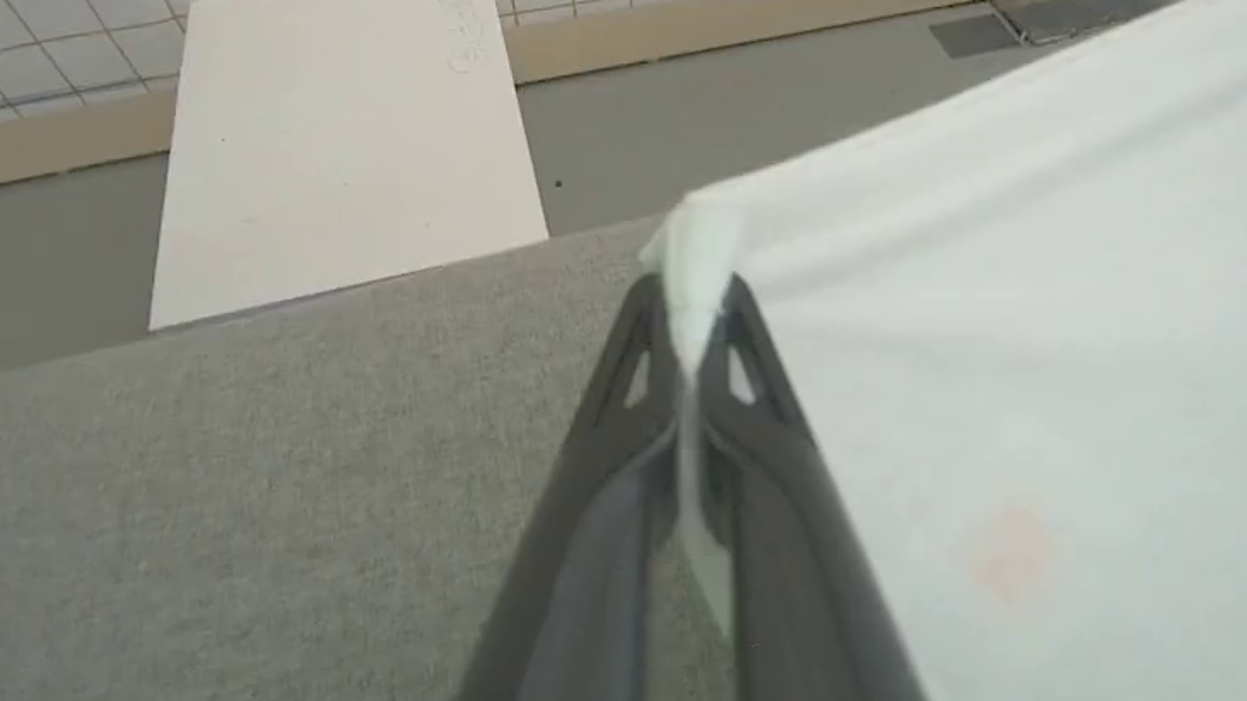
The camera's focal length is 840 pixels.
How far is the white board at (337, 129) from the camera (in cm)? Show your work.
Actual size ≈ 22.6 cm
Edge pixels: (170, 167), (514, 91)
Size in the image = sqrt((514 - 170)^2 + (167 - 91)^2) = 352 px
Distance from the camera = focal length * actual size / size in the image = 840 * 22.6 / 352 = 53.9 cm
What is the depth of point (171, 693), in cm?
15.0
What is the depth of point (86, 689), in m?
0.151
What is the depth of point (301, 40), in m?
0.604
